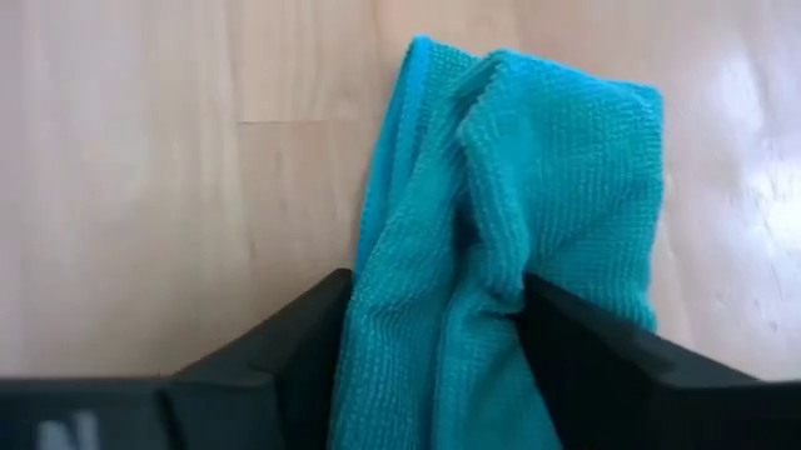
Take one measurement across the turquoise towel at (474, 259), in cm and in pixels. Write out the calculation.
Real span ~ 7.1 cm
Edges: (358, 240), (647, 287)
Span in the image = sqrt((647 - 358)**2 + (287 - 240)**2) = 293 px
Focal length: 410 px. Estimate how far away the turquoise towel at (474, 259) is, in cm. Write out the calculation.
Depth = focal length * real span / span in the image = 410 * 7.1 / 293 = 9.9 cm
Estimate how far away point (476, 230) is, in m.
0.096
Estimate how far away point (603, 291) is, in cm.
9.6
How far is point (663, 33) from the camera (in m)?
0.138
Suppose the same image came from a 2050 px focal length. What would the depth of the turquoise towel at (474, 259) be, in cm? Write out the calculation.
Depth = focal length * real span / span in the image = 2050 * 7.1 / 293 = 49.7 cm
